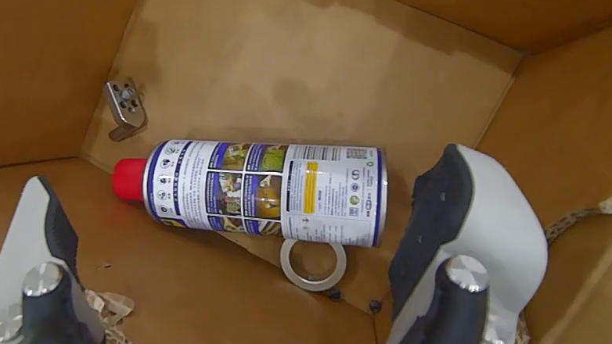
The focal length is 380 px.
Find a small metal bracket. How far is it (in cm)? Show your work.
Pixel: (122, 94)
Edge pixels: (124, 80), (128, 136)
Size in the image = √((128 − 124)² + (136 − 80)²) = 56 px
Real size ≈ 4.6 cm
Distance = focal length × real size ÷ size in the image = 380 × 4.6 ÷ 56 = 31.2 cm
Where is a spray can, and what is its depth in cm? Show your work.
Pixel: (292, 191)
Edge pixels: (247, 233), (252, 143)
Size in the image = √((252 − 247)² + (233 − 143)²) = 90 px
Real size ≈ 5.8 cm
Distance = focal length × real size ÷ size in the image = 380 × 5.8 ÷ 90 = 24.5 cm
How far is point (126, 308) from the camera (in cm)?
17.9
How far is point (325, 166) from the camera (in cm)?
22.8
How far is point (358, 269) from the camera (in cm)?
28.5
